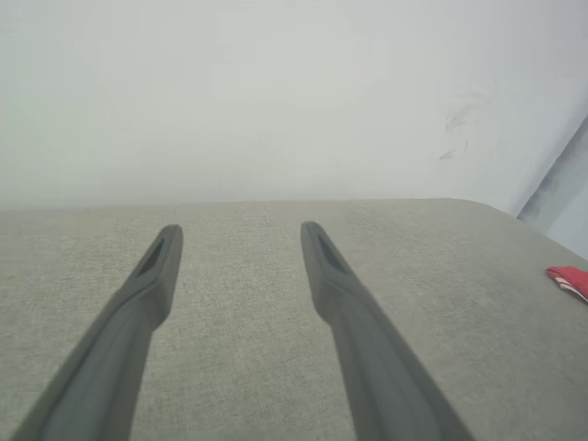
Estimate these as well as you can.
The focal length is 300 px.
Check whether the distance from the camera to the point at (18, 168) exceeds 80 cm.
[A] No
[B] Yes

A

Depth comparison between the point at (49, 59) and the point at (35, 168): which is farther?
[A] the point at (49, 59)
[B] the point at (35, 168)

B

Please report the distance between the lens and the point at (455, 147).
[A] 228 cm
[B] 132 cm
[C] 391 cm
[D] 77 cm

D

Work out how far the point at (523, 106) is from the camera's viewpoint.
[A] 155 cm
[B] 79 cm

B

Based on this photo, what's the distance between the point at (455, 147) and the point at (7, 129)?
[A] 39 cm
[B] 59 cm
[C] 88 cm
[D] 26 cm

C

